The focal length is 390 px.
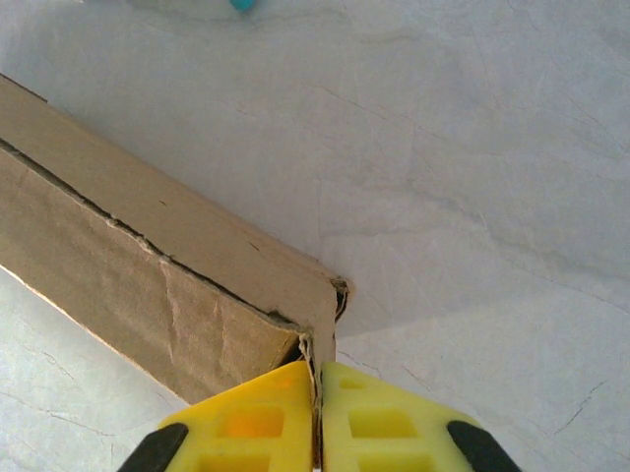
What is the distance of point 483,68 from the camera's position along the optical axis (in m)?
0.267

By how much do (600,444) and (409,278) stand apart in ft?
0.485

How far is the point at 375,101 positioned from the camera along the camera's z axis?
10.87 inches

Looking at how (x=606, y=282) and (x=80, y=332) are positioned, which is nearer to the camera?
(x=606, y=282)

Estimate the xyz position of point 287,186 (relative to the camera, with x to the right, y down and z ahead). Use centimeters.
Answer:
(-1.6, -3.7, 27.9)

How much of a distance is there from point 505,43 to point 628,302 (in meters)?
0.187

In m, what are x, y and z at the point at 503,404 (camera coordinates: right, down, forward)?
(0.122, 0.105, 0.241)

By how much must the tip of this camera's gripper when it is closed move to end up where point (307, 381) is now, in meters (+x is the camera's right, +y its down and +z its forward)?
(-0.002, -0.005, -0.013)

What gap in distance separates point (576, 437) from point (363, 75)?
0.273 meters

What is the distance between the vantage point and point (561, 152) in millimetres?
252

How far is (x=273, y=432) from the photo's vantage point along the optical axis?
0.072 m

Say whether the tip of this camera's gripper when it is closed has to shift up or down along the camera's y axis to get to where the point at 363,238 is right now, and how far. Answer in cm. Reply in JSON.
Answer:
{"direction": "up", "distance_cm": 3.4}

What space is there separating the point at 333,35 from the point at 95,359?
0.301m

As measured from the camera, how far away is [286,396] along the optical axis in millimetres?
73

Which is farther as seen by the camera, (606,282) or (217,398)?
(606,282)

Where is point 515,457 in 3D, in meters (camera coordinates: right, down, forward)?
(0.127, 0.137, 0.237)

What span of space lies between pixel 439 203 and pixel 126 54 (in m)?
0.274

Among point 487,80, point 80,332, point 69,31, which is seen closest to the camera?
point 487,80

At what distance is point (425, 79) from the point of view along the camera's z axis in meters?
0.272

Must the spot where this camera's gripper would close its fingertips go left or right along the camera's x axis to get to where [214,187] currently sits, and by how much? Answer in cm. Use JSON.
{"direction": "left", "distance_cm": 7.3}

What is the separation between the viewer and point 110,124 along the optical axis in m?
0.309

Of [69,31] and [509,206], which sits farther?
[69,31]

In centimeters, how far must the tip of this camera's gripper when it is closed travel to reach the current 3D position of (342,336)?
17.2

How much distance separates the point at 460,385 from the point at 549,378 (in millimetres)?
54

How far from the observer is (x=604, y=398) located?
9.17 inches

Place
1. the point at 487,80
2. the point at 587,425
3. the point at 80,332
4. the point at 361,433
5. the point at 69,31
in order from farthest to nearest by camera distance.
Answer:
1. the point at 69,31
2. the point at 80,332
3. the point at 487,80
4. the point at 587,425
5. the point at 361,433

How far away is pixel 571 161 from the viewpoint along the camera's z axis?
0.251 metres
